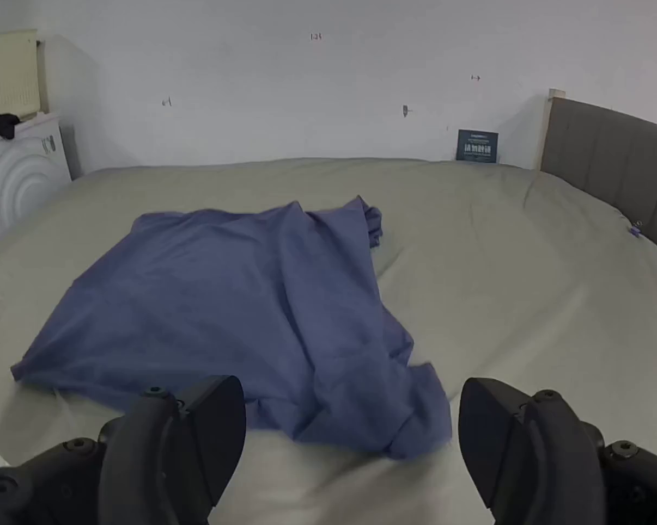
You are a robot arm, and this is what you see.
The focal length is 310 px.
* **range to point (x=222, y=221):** 0.63 meters
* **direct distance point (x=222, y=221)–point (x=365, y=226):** 0.31 meters
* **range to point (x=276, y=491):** 0.23 meters
